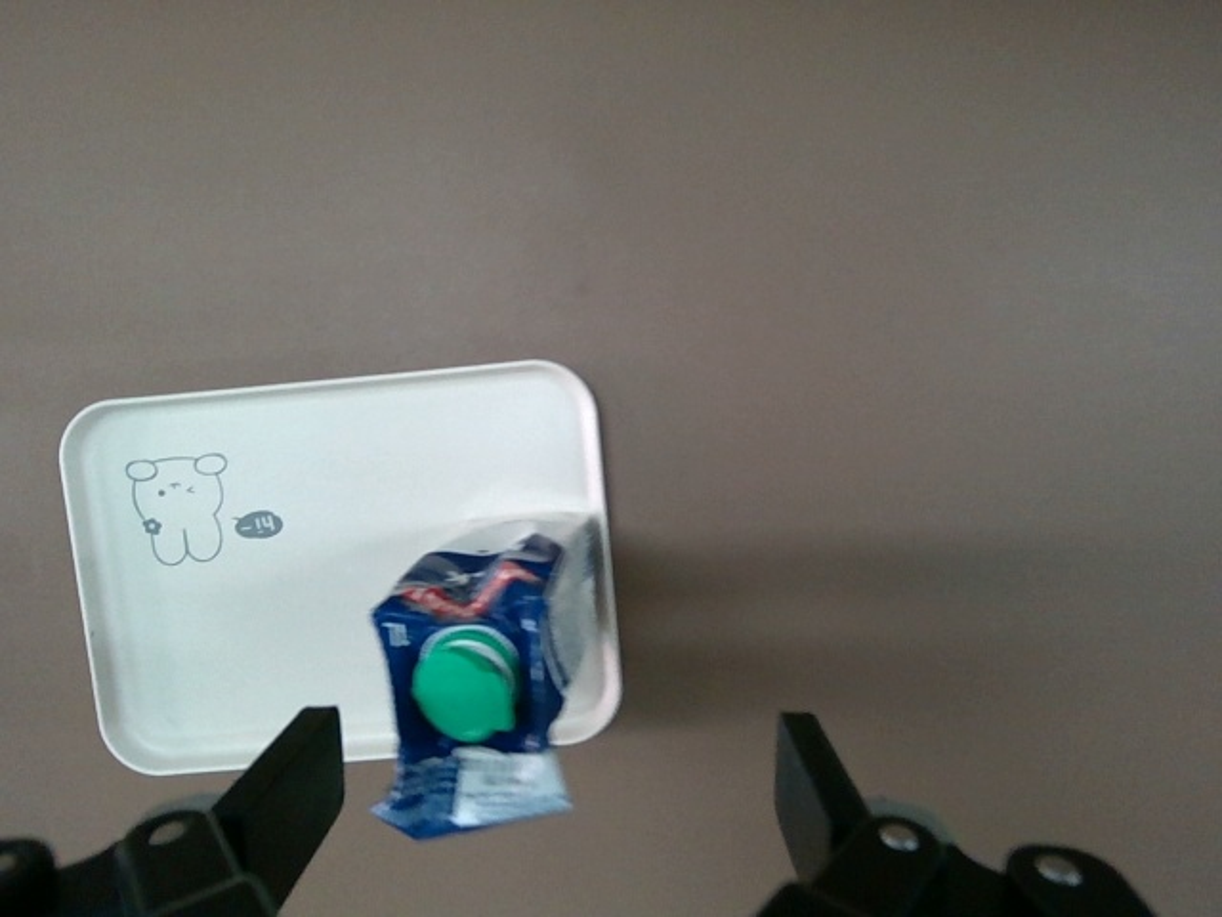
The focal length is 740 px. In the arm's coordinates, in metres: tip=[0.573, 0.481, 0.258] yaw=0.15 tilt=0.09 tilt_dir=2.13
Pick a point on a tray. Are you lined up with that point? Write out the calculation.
Tray: at (289, 514)
Where the gripper would land: (608, 551)
Gap right in the picture: about -0.184 m
Gap up in the picture: about 0.022 m
Picture right, in the arm's axes = (cos(yaw), sin(yaw)) = (cos(0.15), sin(0.15)) = (0.989, 0.149)
Picture up, in the arm's axes = (-sin(yaw), cos(yaw)) = (-0.149, 0.989)
Move = gap right * picture right + gap up * picture up = -0.184 * (0.989, 0.149) + 0.022 * (-0.149, 0.989) = (-0.185, -0.006) m
Goal = tip + move = (0.573, 0.481) + (-0.185, -0.006) = (0.388, 0.475) m
Length of the move = sqrt((-0.185)^2 + (-0.006)^2) = 0.185 m
Lined up (within 0.02 m)? 0.185 >= 0.02, so no
